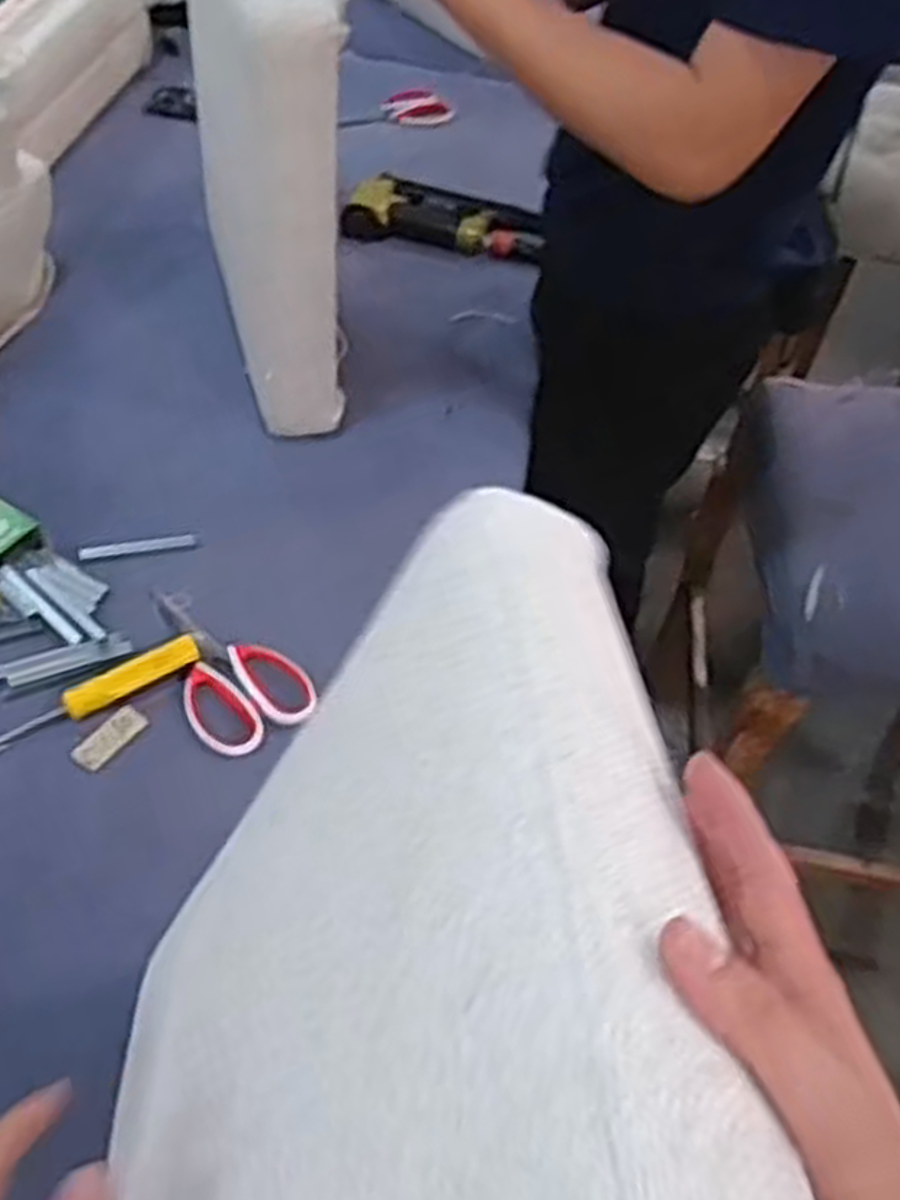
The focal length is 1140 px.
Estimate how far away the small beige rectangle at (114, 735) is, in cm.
89.7
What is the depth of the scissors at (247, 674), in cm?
94.7
